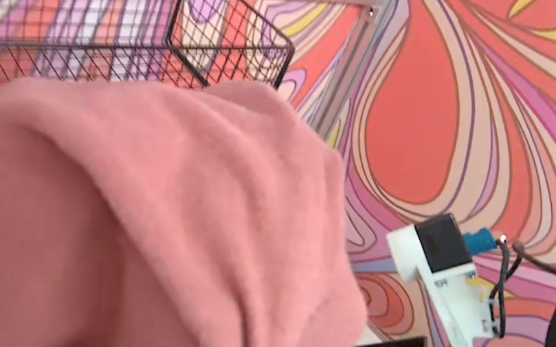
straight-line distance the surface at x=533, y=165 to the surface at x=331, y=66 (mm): 326
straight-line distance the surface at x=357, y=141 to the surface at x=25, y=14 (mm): 600
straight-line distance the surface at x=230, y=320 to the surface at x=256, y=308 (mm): 5
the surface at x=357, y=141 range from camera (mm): 855
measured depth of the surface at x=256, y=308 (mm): 76
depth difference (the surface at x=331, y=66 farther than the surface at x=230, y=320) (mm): 731
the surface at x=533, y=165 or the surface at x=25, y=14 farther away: surface at x=533, y=165
